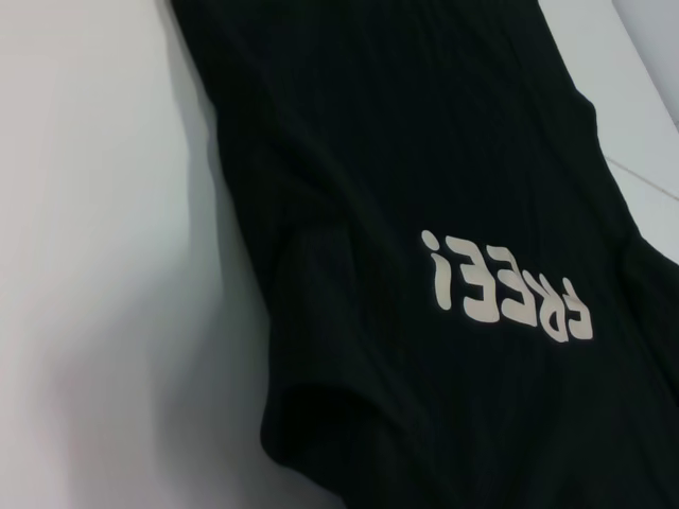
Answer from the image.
From the lens, the shirt located at (424, 159) is about 40.1 cm away.
From the viewpoint of this photo, pixel (380, 253) is 30.5 cm away.
The distance from the camera to pixel (101, 59) comes out to 26.1 cm.
